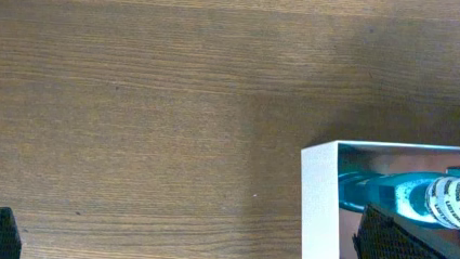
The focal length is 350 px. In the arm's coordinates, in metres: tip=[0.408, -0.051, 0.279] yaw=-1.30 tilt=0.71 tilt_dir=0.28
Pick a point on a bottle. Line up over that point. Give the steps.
Bottle: pixel (444, 202)
Going straight down, the gripper lands at: (191, 200)
Error right in the image: about 0.163 m
Error up in the image: about 0.004 m
Image right, in the arm's axes = (cos(yaw), sin(yaw)) = (cos(-1.30), sin(-1.30)) = (0.267, -0.964)
Image up, in the arm's axes = (-sin(yaw), cos(yaw)) = (0.964, 0.267)
Move = error right * image right + error up * image up = 0.163 * (0.267, -0.964) + 0.004 * (0.964, 0.267) = (0.047, -0.156) m
Goal = tip + move = (0.408, -0.051) + (0.047, -0.156) = (0.455, -0.207) m
Distance to move = sqrt(0.047^2 + (-0.156)^2) = 0.163 m
Lined up already (within 0.02 m)? 0.163 >= 0.02, so no
